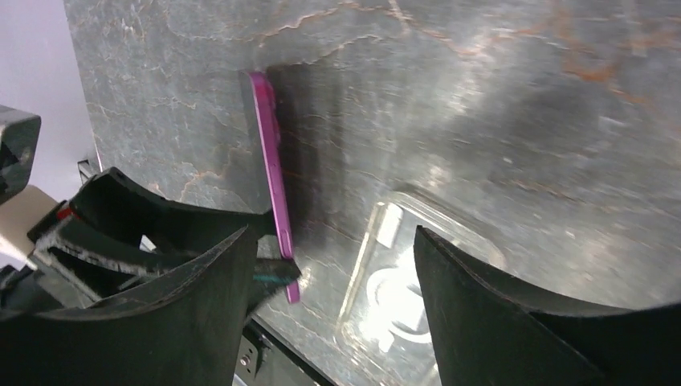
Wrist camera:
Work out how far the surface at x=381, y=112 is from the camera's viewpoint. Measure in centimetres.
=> 18.7 centimetres.
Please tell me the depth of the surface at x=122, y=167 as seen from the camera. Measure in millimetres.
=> Looks like 430 millimetres.
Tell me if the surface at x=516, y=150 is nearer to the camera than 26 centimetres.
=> Yes.
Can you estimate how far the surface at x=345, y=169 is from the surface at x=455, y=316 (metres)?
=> Around 0.133 metres, point to point.
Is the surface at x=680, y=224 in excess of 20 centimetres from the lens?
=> No.
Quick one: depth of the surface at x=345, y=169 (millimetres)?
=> Close to 216 millimetres.
